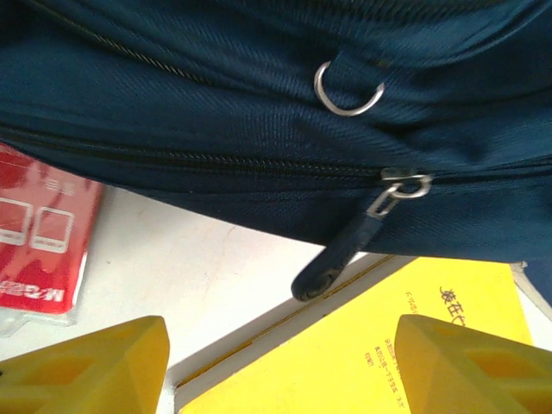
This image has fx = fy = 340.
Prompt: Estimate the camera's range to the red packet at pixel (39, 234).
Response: about 14.6 centimetres

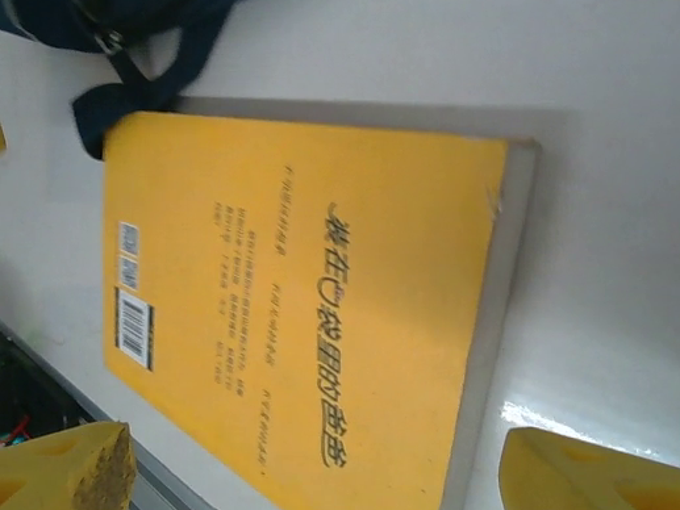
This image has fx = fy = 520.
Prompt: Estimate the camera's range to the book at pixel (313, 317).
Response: about 17.4 centimetres

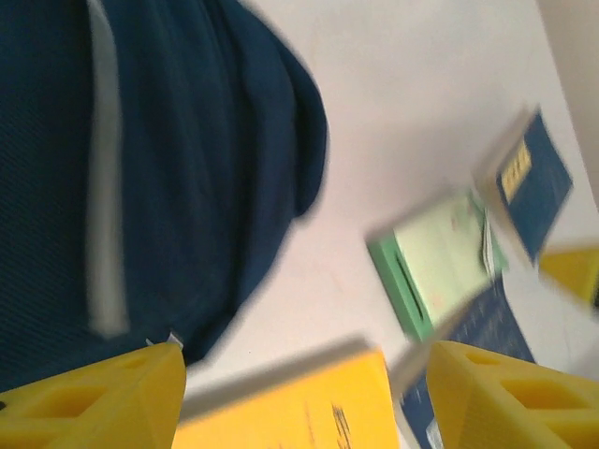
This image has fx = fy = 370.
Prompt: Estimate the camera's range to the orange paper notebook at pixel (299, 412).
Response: about 24.2 centimetres

